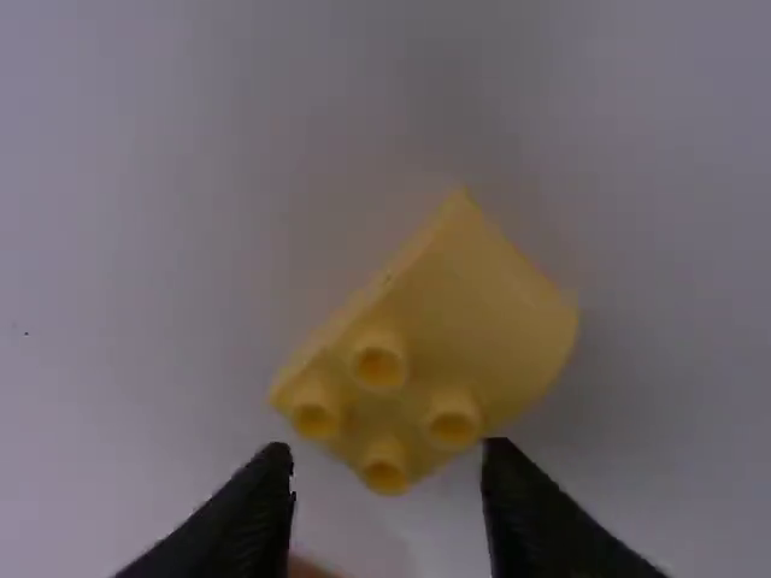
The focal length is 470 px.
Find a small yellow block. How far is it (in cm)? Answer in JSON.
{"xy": [459, 334], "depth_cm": 7.5}
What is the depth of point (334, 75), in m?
0.076
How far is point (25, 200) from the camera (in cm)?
9.4
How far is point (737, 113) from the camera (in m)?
0.071
